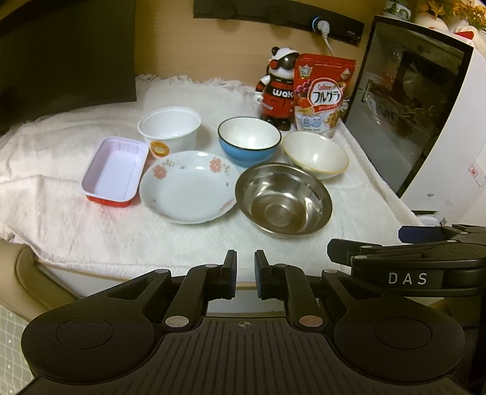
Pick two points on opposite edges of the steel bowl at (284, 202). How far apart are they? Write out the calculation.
Real size ≈ 16.9 cm
Opposite edges: (240, 176), (325, 224)
Apparent size = sqrt((325 - 240)^2 + (224 - 176)^2) = 98 px
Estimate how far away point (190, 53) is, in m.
0.564
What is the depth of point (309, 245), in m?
0.387
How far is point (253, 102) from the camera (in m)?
0.670
